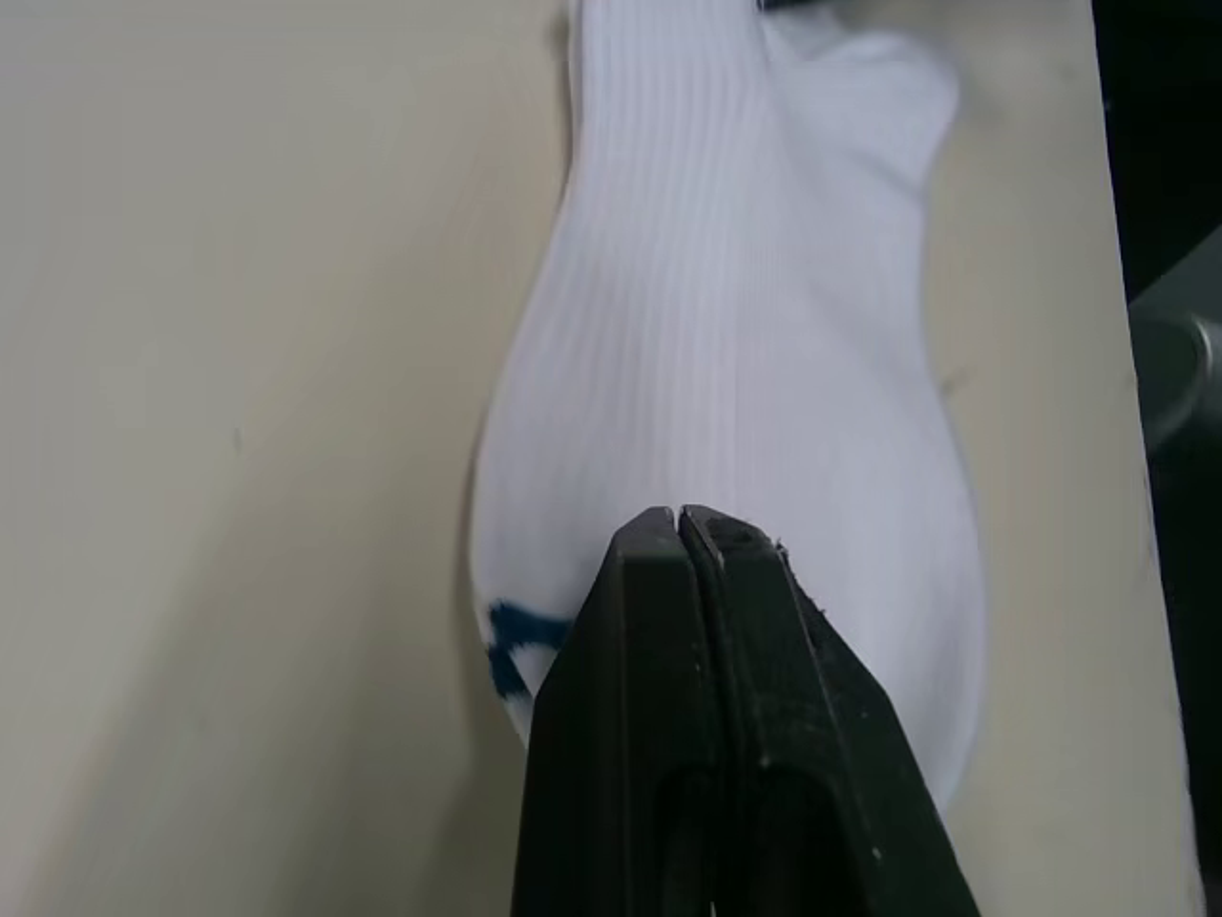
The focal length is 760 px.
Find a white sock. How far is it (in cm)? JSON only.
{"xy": [718, 352], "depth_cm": 12.7}
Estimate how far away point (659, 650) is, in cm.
6.4
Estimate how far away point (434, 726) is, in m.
0.110
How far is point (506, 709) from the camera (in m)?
0.109
